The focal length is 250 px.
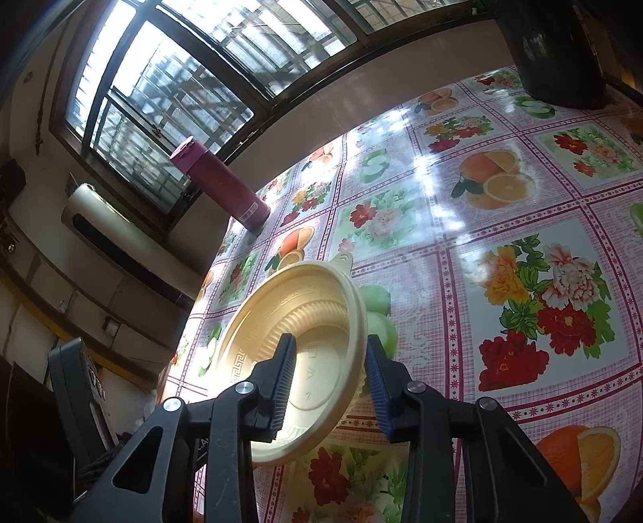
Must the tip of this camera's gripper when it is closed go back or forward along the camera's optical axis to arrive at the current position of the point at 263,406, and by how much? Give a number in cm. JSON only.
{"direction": "back", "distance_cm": 5.5}

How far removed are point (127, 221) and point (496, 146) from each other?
201.6 centimetres

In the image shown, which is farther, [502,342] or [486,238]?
[486,238]

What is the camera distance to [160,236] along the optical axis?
160.9 cm

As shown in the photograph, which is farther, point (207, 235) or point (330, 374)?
point (207, 235)

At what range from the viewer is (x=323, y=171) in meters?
0.40

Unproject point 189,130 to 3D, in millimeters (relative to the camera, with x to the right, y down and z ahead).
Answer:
(-816, -867, 1106)

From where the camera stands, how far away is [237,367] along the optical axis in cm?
18.6

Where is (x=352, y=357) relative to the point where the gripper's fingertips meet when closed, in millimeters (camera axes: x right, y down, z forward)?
(10, 0, -21)

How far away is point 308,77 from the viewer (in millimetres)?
865

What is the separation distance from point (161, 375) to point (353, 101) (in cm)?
174.9

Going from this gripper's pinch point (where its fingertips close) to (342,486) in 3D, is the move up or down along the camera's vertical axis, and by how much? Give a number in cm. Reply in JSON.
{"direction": "down", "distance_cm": 8.9}

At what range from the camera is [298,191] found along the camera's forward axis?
0.41 meters

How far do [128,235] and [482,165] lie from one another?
1.95 metres

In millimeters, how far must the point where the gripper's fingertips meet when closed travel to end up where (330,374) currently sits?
48

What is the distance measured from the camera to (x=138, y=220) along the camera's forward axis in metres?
1.48

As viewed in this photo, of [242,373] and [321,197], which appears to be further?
[321,197]

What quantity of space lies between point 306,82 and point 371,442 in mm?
1261

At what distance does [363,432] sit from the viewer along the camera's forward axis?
126mm

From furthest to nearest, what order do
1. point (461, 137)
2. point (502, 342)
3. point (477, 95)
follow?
point (477, 95)
point (461, 137)
point (502, 342)

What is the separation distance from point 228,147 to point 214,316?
1.21m

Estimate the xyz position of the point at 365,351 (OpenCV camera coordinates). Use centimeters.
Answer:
(1.8, 3.4, 11.1)

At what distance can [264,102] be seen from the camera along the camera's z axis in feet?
3.21

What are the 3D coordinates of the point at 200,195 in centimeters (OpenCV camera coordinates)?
(-77.9, -49.9, 131.5)

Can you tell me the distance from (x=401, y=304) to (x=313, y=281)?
0.214 ft

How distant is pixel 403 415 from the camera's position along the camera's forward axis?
69 mm

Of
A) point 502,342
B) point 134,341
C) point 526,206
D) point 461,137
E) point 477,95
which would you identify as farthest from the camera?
point 134,341
